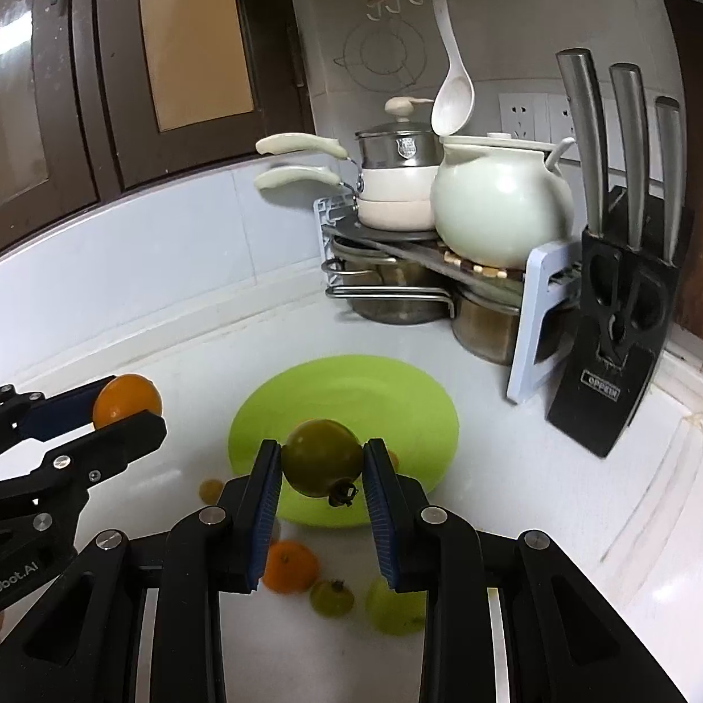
- object width the dull green fruit: 28 millimeters
- camera range to the small green tomato: 189 millimeters
- the dull green fruit observed depth: 110 millimeters
